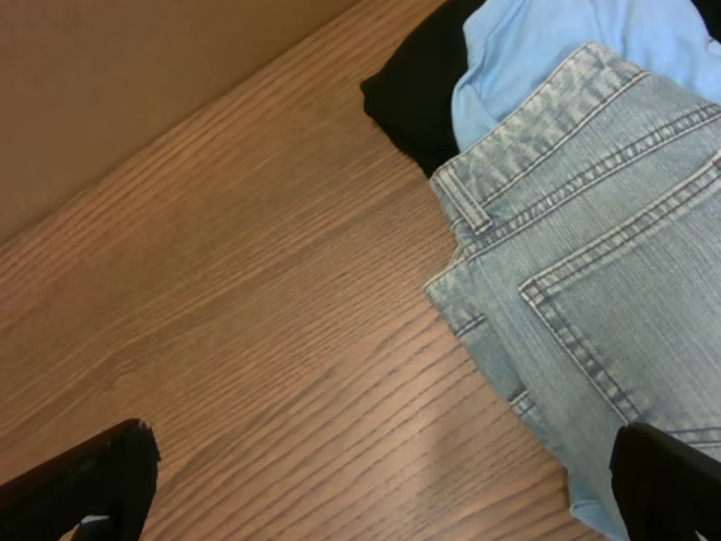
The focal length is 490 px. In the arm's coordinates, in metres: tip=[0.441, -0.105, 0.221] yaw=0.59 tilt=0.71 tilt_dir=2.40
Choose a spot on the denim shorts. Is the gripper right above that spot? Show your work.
Denim shorts: pixel (649, 292)
Spot straight below the gripper: (456, 413)
Offset right in the picture ~ 0.106 m
Offset up in the picture ~ 0.064 m
Picture right, in the arm's axes = (cos(yaw), sin(yaw)) = (cos(0.59), sin(0.59)) = (0.831, 0.556)
Picture up, in the arm's axes = (-sin(yaw), cos(yaw)) = (-0.556, 0.831)
Move = offset right * picture right + offset up * picture up = 0.106 * (0.831, 0.556) + 0.064 * (-0.556, 0.831) = (0.053, 0.112) m
New position = tip + move = (0.441, -0.105) + (0.053, 0.112) = (0.494, 0.007) m
Distance to move = sqrt(0.053**2 + 0.112**2) = 0.124 m
Lined up (within 0.02 m)? 0.124 >= 0.02, so no
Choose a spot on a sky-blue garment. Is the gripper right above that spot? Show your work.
Sky-blue garment: pixel (523, 32)
Spot straight below the gripper: (456, 413)
Offset right in the picture ~ 0.054 m
Offset up in the picture ~ 0.238 m
Picture right, in the arm's axes = (cos(yaw), sin(yaw)) = (cos(0.59), sin(0.59)) = (0.831, 0.556)
Picture up, in the arm's axes = (-sin(yaw), cos(yaw)) = (-0.556, 0.831)
Move = offset right * picture right + offset up * picture up = 0.054 * (0.831, 0.556) + 0.238 * (-0.556, 0.831) = (-0.087, 0.228) m
New position = tip + move = (0.441, -0.105) + (-0.087, 0.228) = (0.354, 0.123) m
Distance to move = sqrt((-0.087)**2 + 0.228**2) = 0.244 m
Lined up (within 0.02 m)? 0.244 >= 0.02, so no
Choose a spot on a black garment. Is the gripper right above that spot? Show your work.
Black garment: pixel (409, 89)
Spot straight below the gripper: (456, 413)
Offset right in the picture ~ -0.024 m
Offset up in the picture ~ 0.218 m
Picture right, in the arm's axes = (cos(yaw), sin(yaw)) = (cos(0.59), sin(0.59)) = (0.831, 0.556)
Picture up, in the arm's axes = (-sin(yaw), cos(yaw)) = (-0.556, 0.831)
Move = offset right * picture right + offset up * picture up = -0.024 * (0.831, 0.556) + 0.218 * (-0.556, 0.831) = (-0.141, 0.168) m
New position = tip + move = (0.441, -0.105) + (-0.141, 0.168) = (0.300, 0.063) m
Distance to move = sqrt((-0.141)**2 + 0.168**2) = 0.219 m
Lined up (within 0.02 m)? 0.219 >= 0.02, so no
